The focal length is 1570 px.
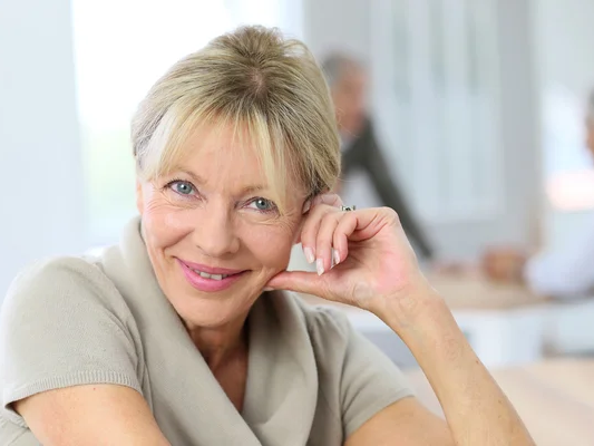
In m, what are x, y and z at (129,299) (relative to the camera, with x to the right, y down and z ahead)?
(-0.24, 0.11, 2.27)

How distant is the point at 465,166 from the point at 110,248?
10.1 metres

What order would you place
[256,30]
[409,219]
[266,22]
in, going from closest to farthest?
[256,30]
[409,219]
[266,22]

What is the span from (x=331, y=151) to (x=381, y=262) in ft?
0.81

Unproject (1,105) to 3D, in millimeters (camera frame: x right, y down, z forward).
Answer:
(-936, -373, 4971)

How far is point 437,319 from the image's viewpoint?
2.37 meters

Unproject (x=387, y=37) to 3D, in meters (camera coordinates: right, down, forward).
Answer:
(0.68, -1.40, 11.84)

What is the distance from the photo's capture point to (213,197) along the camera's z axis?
2144 millimetres

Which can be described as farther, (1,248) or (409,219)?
(409,219)

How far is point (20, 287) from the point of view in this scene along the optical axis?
2.10m

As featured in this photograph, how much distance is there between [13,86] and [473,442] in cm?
307

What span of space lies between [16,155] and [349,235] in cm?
277

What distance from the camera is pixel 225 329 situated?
2462mm

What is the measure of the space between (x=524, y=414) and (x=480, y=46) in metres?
9.63

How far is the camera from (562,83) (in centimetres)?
1225

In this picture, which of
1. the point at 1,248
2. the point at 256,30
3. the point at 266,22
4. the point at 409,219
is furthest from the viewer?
the point at 266,22

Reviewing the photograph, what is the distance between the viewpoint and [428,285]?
7.97 ft

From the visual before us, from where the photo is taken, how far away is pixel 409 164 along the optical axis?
480 inches

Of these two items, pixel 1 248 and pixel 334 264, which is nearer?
pixel 334 264

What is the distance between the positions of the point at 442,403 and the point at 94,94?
8.72 meters

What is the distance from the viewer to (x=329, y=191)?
2439mm

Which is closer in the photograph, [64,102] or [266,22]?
[64,102]

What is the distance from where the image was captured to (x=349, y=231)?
7.73 feet
